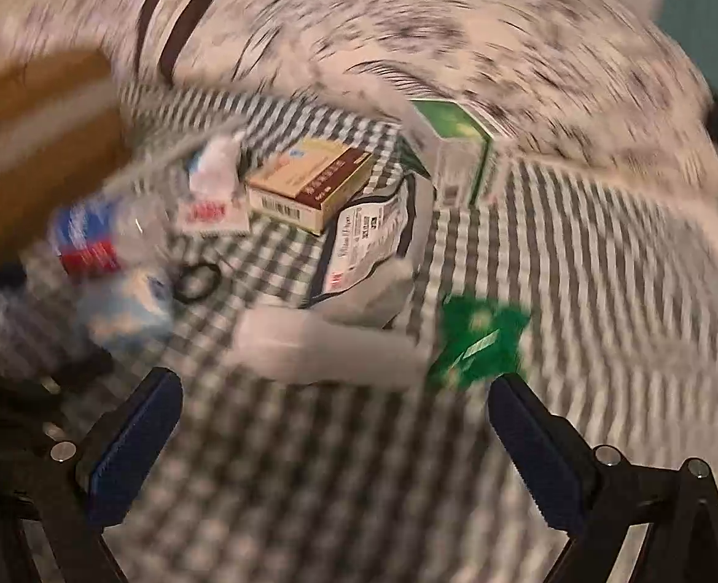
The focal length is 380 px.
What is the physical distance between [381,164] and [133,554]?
39.5 centimetres

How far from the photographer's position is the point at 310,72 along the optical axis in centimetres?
40.5

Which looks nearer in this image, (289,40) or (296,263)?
(296,263)

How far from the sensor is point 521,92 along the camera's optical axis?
38.8 centimetres

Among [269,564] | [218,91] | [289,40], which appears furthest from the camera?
[218,91]

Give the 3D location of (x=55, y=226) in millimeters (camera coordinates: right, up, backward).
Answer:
(-220, 44, -208)

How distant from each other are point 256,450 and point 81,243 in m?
0.18

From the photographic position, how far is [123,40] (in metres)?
0.44

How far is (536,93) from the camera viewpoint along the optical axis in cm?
38.5

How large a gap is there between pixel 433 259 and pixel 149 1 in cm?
59.7

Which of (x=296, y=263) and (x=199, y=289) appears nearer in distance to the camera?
(x=199, y=289)

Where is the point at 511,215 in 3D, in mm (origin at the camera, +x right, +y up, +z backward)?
(147, 70, -337)

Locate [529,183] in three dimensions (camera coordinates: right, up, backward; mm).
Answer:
(187, 114, -371)

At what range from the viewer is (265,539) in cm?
16.1

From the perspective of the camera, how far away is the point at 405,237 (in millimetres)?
234

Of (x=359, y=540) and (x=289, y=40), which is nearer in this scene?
(x=359, y=540)

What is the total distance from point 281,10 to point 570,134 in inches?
16.42

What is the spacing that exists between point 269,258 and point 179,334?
9.1 cm

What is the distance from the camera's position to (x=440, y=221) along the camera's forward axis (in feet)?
1.07

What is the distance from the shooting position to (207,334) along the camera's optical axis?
0.765 ft

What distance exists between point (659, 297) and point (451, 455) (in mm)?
250

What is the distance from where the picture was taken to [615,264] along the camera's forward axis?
29.7 cm

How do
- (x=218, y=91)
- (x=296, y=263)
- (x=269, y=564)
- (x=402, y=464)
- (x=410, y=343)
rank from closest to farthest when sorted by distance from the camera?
1. (x=269, y=564)
2. (x=402, y=464)
3. (x=410, y=343)
4. (x=296, y=263)
5. (x=218, y=91)
